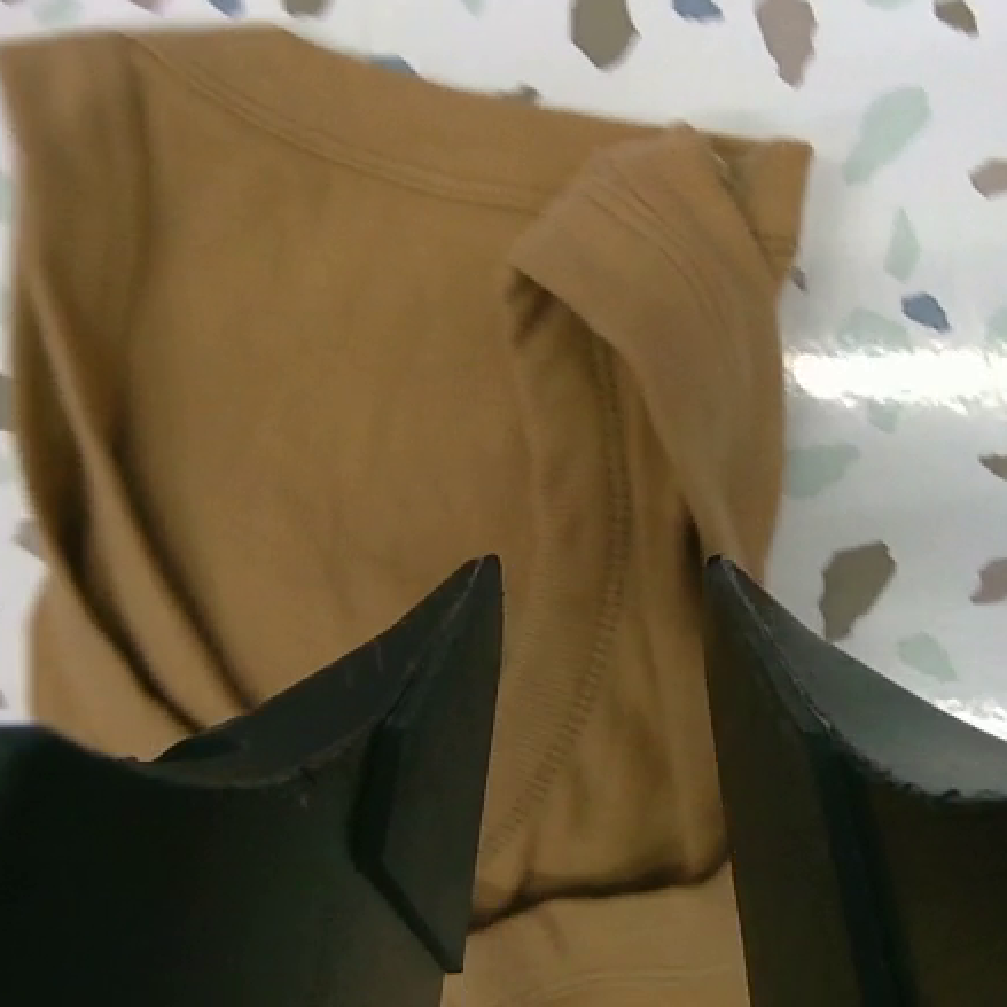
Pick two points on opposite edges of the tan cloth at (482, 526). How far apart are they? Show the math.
True size: about 16.9 cm
Edge pixels: (30, 492), (766, 548)
Apparent size = sqrt((766 - 30)^2 + (548 - 492)^2) = 738 px
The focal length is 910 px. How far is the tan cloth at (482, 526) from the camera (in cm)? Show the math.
Distance from the camera = focal length * true size / apparent size = 910 * 16.9 / 738 = 20.8 cm
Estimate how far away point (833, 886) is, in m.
0.062
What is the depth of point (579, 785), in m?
0.212
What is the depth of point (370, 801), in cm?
6.8
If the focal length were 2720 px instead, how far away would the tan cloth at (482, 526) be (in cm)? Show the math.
Distance from the camera = focal length * true size / apparent size = 2720 * 16.9 / 738 = 62.3 cm
